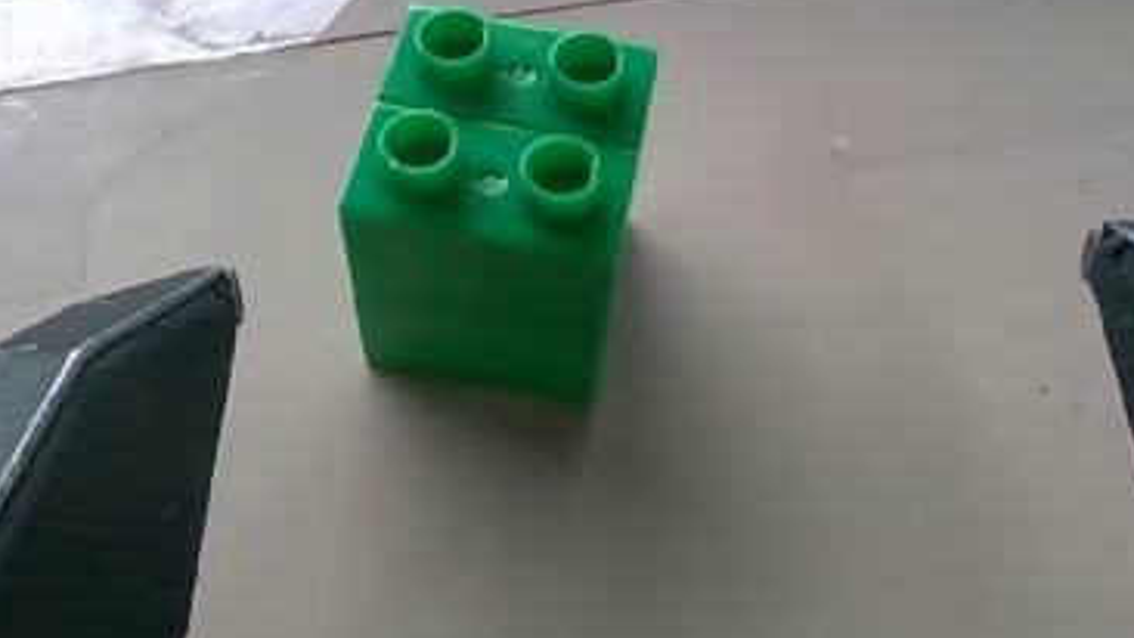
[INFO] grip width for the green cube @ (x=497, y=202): 3 cm
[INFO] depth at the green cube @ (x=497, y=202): 12 cm
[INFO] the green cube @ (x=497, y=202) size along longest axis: 4 cm
